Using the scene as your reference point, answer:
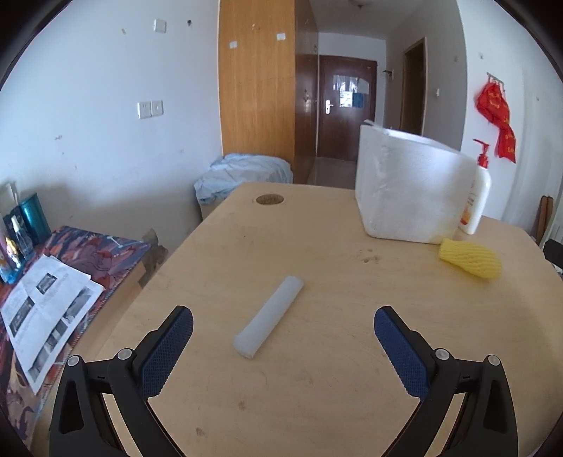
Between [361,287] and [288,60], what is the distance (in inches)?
61.87

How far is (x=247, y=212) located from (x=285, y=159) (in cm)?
129.6

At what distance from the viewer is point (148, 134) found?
2.649 ft

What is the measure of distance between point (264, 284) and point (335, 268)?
91 millimetres

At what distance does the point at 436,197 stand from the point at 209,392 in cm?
36.6

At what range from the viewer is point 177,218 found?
1.190 metres

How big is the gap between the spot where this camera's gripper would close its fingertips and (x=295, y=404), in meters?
0.091

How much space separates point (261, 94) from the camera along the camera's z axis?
1.279 meters

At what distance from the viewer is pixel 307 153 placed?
7.343ft

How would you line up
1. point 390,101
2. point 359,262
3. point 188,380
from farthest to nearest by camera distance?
point 390,101, point 359,262, point 188,380

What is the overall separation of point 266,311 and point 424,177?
0.270 meters

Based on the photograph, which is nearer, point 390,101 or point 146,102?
point 146,102

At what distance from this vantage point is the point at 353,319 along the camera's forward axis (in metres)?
0.203

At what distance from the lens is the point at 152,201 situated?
3.138 feet

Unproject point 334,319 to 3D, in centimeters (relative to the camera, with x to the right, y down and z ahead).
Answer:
(5.2, 7.5, 20.4)

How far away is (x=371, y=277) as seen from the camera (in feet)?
0.824

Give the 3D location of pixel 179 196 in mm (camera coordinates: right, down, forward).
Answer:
(-617, -289, 1174)

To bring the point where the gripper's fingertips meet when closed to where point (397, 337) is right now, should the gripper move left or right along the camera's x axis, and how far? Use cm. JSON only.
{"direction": "right", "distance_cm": 5.0}

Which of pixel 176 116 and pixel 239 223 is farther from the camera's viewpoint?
pixel 176 116

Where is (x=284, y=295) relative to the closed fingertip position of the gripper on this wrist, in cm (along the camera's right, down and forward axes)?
(0.2, 1.8, 9.3)

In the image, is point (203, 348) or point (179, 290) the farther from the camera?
point (179, 290)

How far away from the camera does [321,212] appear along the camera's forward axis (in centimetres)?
39.2

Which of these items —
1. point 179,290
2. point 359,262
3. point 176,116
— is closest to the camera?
point 179,290

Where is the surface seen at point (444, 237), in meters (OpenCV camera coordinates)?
(0.275, -0.012, 0.292)

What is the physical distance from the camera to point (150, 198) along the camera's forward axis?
93.2 centimetres

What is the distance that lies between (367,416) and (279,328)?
118 mm

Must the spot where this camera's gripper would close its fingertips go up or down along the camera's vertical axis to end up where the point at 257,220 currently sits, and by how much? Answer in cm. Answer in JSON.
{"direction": "up", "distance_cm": 7.6}
